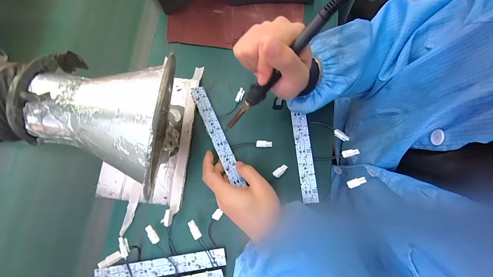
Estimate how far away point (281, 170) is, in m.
0.336
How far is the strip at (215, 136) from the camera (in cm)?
33.6
